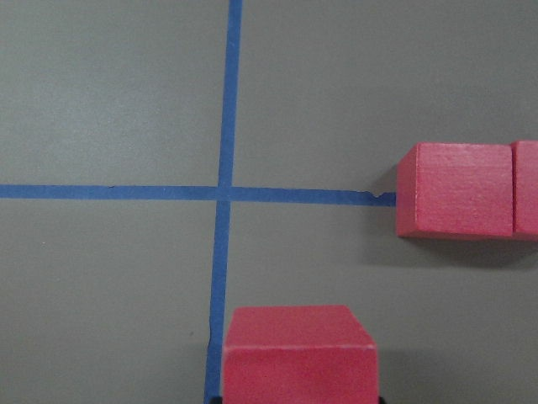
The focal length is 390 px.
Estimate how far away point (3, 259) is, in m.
0.28
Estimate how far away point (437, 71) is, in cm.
27.0
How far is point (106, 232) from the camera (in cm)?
27.6
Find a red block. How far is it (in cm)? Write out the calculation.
Location: (303, 353)
Opposite edges: (224, 354), (376, 354)
Apparent span = 376 - 224 = 152 px
True span ≈ 5.0 cm
Depth = focal length · true span / apparent span = 390 · 5.0 / 152 = 12.8 cm
